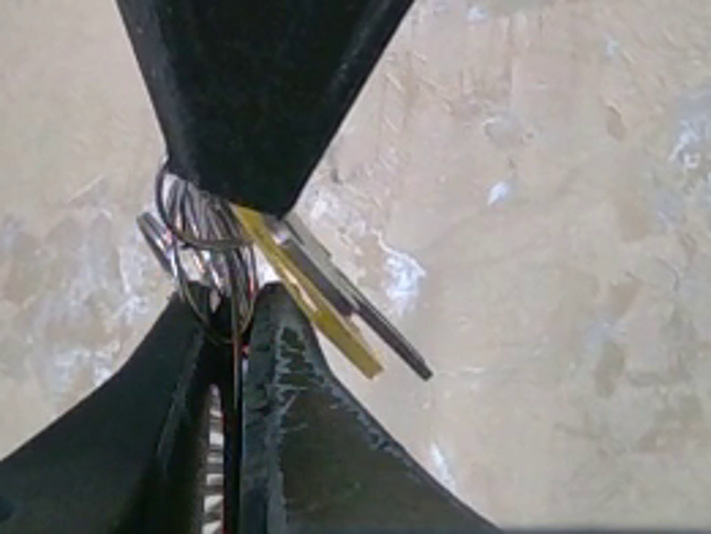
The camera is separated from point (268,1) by 99 millimetres.
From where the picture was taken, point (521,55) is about 405 millimetres away.
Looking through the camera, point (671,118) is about 385 millimetres away.
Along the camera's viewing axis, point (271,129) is 107 millimetres out.
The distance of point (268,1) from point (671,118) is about 312 millimetres.
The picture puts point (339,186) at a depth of 407 millimetres.
